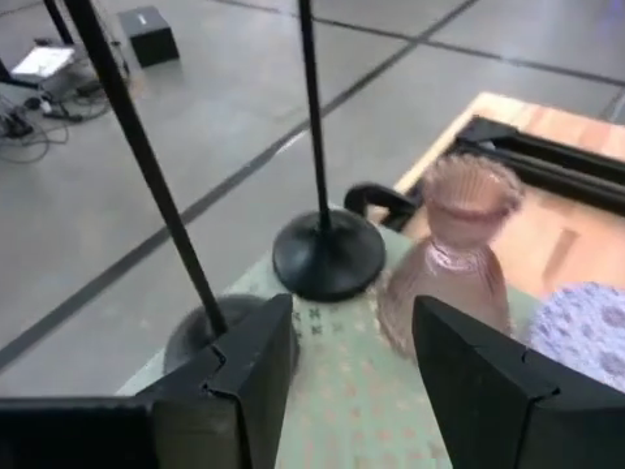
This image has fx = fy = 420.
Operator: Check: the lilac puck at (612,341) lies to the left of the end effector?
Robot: No.
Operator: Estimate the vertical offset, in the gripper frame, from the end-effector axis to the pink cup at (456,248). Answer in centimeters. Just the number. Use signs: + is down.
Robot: 3
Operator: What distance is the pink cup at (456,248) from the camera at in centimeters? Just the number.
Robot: 24
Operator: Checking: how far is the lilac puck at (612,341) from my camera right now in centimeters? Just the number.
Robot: 16
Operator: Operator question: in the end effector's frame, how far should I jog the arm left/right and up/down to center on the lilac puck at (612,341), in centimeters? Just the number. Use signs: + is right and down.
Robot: 10, 4
